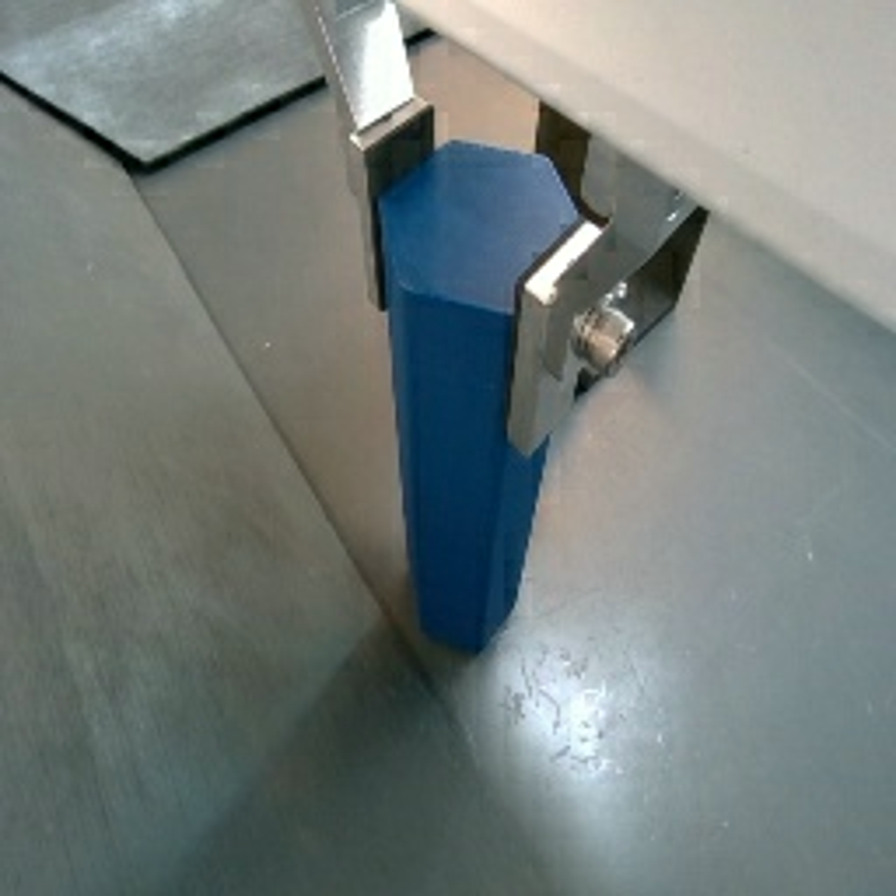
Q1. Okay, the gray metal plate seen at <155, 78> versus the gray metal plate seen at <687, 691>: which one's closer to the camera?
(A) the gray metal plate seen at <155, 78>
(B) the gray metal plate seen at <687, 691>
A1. (B) the gray metal plate seen at <687, 691>

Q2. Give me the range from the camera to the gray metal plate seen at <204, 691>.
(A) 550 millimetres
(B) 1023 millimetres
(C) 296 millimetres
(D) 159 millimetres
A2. (D) 159 millimetres

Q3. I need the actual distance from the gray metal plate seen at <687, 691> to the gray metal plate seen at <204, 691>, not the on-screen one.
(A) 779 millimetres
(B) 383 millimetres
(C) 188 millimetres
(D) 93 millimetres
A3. (C) 188 millimetres

